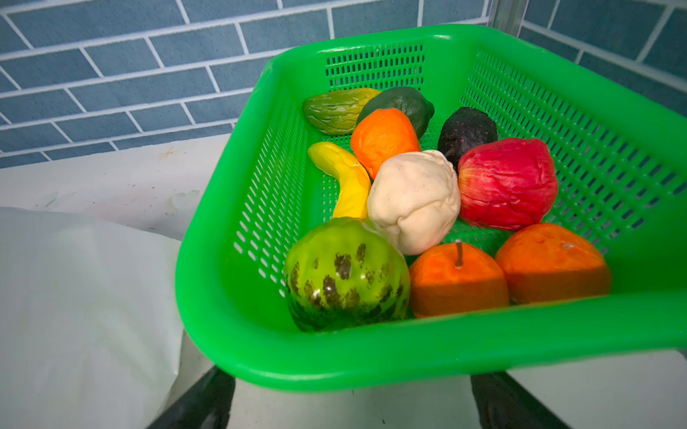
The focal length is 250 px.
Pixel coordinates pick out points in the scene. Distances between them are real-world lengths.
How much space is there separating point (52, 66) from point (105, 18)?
116 millimetres

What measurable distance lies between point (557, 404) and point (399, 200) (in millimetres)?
141

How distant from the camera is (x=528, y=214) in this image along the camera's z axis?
0.17 m

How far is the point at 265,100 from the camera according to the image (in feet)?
0.78

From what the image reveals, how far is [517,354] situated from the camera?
0.07m

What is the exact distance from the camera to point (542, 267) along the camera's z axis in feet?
0.47

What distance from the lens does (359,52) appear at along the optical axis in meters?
0.33

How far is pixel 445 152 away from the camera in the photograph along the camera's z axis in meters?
0.24

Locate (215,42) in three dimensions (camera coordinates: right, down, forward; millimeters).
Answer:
(-180, -227, 363)

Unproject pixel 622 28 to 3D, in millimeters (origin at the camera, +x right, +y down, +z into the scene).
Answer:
(265, -167, 239)

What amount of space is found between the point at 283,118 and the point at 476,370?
25.3 cm

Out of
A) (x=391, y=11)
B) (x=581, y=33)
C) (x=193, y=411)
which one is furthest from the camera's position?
(x=391, y=11)

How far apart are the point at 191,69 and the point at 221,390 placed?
1.438 ft

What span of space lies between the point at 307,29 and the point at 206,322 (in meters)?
0.39

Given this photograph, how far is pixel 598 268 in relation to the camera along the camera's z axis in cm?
13.5

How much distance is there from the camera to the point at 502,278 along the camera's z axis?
0.14 meters

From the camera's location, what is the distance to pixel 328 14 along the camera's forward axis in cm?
35.2

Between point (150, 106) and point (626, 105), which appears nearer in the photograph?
point (626, 105)

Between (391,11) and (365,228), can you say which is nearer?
(365,228)

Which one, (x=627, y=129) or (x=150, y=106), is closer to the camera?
(x=627, y=129)

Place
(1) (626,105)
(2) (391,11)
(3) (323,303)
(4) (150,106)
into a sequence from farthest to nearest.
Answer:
(4) (150,106)
(2) (391,11)
(1) (626,105)
(3) (323,303)

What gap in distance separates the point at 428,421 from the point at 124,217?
0.37 m

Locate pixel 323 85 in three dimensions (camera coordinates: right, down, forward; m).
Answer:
(-0.026, -0.163, 0.345)
